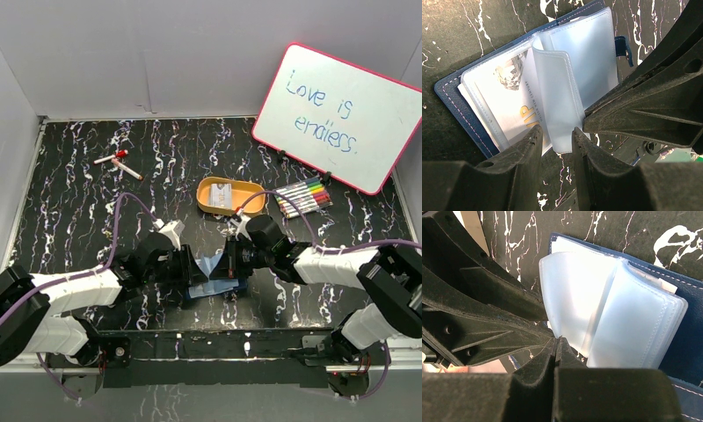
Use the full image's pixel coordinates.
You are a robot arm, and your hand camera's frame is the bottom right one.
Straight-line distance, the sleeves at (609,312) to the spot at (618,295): 16 millimetres.
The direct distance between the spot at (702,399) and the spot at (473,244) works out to 179 millimetres.
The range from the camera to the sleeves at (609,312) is 136 millimetres.
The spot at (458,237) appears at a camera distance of 141 millimetres.
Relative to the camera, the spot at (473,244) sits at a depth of 151 millimetres.
